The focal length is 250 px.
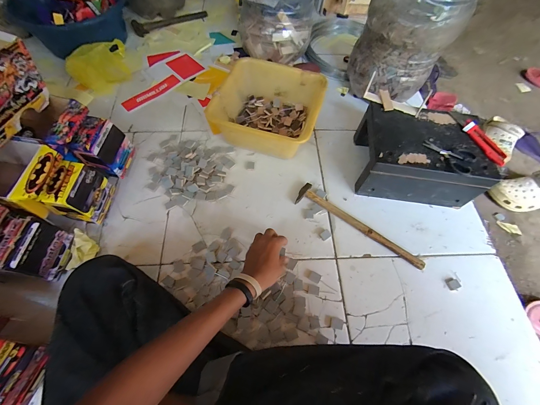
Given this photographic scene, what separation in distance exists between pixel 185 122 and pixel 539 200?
3.516ft

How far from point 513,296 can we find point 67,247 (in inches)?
38.48

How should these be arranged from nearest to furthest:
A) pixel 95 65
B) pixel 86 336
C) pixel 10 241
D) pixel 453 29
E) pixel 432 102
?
1. pixel 86 336
2. pixel 10 241
3. pixel 453 29
4. pixel 95 65
5. pixel 432 102

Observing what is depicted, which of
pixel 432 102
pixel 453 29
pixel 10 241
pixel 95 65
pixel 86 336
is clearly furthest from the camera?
pixel 432 102

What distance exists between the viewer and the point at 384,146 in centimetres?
57.9

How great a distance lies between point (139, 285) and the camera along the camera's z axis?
450 millimetres

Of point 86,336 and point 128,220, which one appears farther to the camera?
point 128,220

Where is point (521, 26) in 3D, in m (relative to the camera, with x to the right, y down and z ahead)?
(1.522, -1.067, 1.534)

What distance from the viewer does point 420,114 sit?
2.077 ft

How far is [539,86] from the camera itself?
1.147m

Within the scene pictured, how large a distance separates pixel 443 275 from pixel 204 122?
748 millimetres

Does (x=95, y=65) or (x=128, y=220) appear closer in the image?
(x=128, y=220)

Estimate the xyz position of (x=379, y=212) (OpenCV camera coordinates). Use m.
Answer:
(0.281, 0.026, 0.653)

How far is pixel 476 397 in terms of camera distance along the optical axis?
272 millimetres

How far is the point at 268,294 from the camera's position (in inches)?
20.93

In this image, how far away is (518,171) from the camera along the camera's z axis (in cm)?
84.3

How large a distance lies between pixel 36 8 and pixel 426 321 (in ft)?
4.868

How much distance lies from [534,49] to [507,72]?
1.355 feet

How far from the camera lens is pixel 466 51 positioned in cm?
124.8

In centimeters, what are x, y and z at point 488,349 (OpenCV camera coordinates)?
(44.3, 30.0, 51.4)

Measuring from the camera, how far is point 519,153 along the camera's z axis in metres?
0.891

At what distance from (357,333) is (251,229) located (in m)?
0.313

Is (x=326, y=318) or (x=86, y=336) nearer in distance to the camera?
(x=86, y=336)
